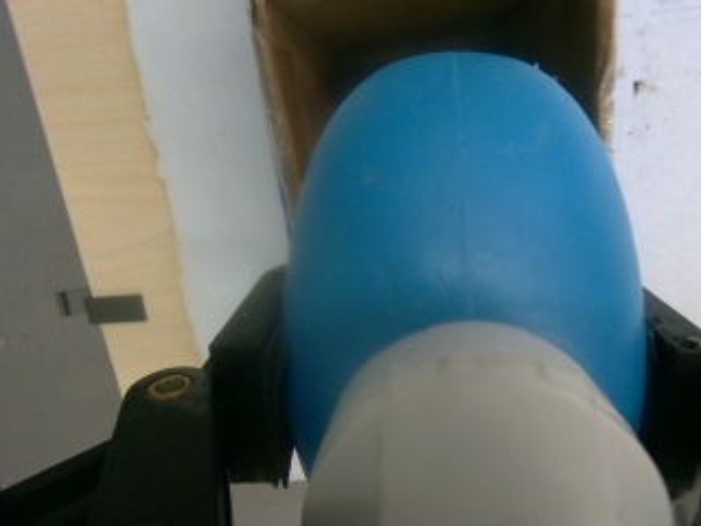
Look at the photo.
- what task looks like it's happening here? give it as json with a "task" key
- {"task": "moving a blue plastic object into or out of a cardboard box with a gripper"}
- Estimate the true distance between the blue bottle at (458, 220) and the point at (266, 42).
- 94 mm
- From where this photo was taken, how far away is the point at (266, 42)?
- 134 mm
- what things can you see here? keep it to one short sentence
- a blue plastic object with a pale grey-white end, black gripper jaws, an open cardboard box, a white sheet and a light wood surface.
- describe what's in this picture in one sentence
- a black gripper is holding a rounded blue plastic item with a whitish end, right by an open cardboard box on a white surface.
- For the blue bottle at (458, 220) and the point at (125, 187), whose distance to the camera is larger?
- the point at (125, 187)
